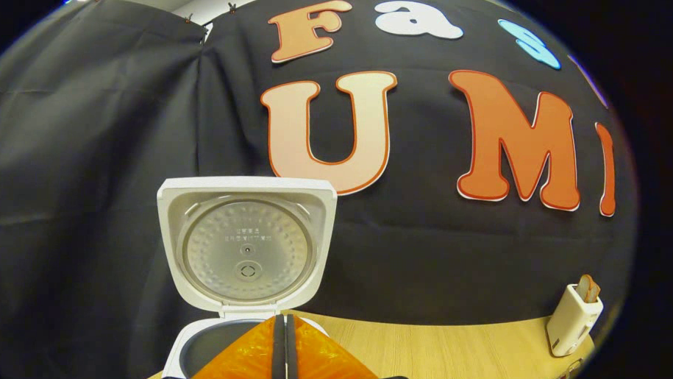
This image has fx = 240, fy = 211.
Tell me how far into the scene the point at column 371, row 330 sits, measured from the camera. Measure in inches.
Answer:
About 19.5 in from the camera.
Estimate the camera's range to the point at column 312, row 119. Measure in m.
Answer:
0.505 m or so.
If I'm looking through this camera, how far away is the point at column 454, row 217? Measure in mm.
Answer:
The camera is 422 mm from the point at column 454, row 217.
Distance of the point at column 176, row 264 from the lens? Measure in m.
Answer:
0.268 m.
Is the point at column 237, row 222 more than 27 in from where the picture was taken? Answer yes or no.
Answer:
no
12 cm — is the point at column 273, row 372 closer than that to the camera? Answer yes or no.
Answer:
yes
